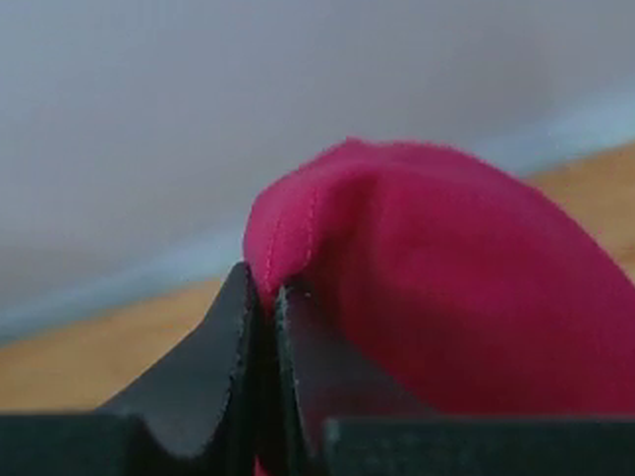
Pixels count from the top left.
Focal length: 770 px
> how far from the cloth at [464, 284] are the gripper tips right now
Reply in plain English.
Right now, the cloth at [464, 284] is 4.1 cm from the gripper tips.
